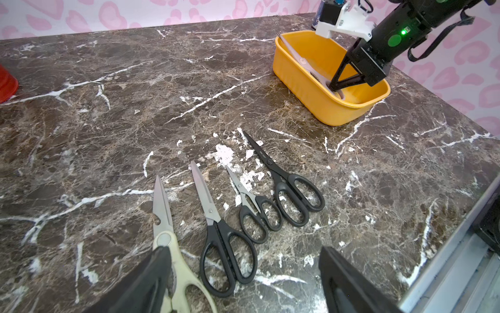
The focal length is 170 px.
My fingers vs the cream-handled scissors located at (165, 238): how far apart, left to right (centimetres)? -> left 9.2
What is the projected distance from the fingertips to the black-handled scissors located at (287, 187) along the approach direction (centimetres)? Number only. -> 15.1
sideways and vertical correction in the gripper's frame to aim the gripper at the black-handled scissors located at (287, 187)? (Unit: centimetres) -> right 6.4, down 7.0
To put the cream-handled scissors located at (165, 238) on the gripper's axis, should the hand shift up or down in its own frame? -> down
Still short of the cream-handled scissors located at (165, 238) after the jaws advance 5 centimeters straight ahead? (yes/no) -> Yes
